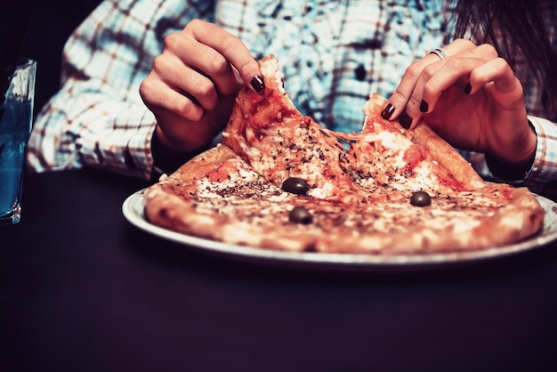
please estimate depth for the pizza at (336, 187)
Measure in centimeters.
Approx. 63.4 cm.
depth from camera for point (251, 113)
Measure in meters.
Approx. 0.702 m.
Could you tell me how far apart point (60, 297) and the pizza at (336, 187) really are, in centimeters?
Approx. 23.0 cm.
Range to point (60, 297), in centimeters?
Approx. 50.1 cm.
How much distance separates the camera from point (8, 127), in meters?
Approx. 0.604 m.
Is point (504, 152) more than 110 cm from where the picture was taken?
Nope.
